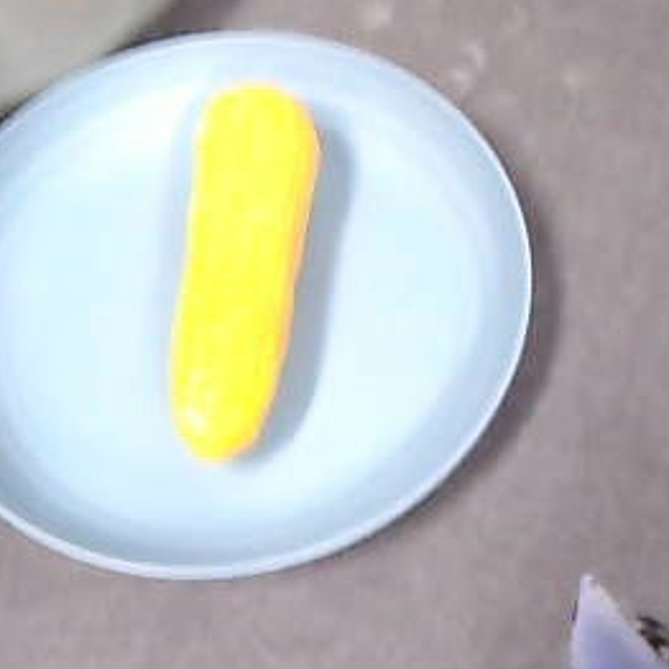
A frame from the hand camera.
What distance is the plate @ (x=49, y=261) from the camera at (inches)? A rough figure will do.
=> I'd estimate 16 in.
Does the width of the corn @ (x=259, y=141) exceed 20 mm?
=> Yes
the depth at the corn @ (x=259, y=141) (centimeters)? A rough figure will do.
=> 37 cm or so.
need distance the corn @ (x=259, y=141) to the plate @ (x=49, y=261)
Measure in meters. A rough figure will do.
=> ~0.09 m
